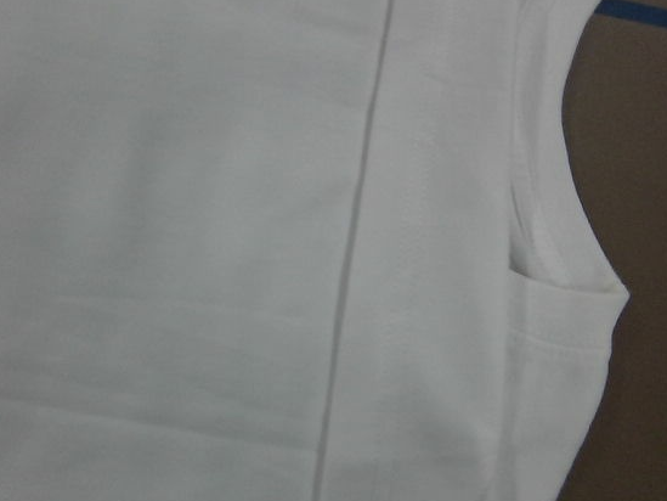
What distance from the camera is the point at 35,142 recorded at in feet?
0.646

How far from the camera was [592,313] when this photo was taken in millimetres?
210

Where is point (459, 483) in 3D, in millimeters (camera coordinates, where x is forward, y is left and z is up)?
(189, -43, -79)

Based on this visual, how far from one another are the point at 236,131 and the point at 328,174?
3.7cm

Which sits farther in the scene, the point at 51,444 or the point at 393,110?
the point at 393,110

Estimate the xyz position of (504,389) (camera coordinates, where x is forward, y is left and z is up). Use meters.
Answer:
(0.199, -0.061, -0.050)

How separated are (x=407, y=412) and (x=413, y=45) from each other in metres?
0.144

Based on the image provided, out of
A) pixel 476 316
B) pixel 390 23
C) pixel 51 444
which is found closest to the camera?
pixel 51 444

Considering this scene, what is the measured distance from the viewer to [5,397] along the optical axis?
6.91 inches

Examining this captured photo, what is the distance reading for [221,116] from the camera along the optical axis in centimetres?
20.9

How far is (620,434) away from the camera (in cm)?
20.1

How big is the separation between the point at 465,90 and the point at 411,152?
0.037 metres

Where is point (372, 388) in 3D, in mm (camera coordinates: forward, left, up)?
(192, -13, -48)

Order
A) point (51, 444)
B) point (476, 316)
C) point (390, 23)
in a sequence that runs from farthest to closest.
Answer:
point (390, 23), point (476, 316), point (51, 444)

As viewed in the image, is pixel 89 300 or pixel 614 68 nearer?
pixel 89 300

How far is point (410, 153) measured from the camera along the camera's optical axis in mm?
216

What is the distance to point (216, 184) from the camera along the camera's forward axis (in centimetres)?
20.3

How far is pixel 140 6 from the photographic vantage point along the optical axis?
0.216 metres

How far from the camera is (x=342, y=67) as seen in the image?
0.222 meters

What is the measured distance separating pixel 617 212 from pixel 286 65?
0.144m

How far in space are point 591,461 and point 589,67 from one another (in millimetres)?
161

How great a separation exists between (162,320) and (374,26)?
0.141 metres

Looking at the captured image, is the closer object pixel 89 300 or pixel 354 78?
pixel 89 300
